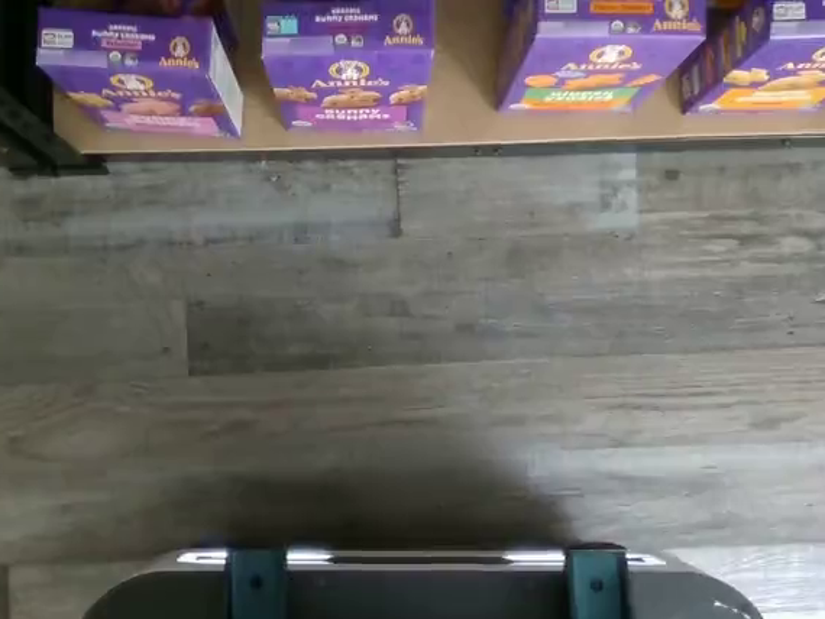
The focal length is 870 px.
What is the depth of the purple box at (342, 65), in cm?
71.9
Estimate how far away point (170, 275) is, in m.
0.964
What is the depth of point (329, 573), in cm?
63.9
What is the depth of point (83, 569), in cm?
94.8
